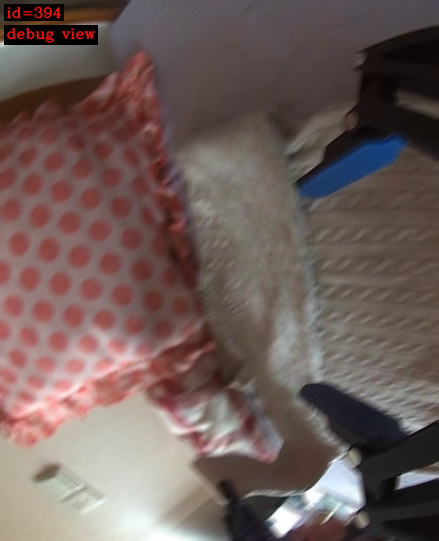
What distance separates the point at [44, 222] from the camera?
about 9.6 inches
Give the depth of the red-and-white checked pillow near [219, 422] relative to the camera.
about 15.2 inches
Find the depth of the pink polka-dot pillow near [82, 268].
about 10.9 inches
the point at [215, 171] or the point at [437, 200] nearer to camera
the point at [437, 200]
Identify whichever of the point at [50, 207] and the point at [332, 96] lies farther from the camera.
the point at [50, 207]
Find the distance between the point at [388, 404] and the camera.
about 8.0 inches
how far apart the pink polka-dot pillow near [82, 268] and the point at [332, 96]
about 12.4 inches
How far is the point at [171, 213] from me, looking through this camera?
about 14.0 inches
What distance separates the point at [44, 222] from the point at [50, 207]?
about 0.8 inches
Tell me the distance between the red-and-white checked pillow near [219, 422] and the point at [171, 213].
about 14.2 inches
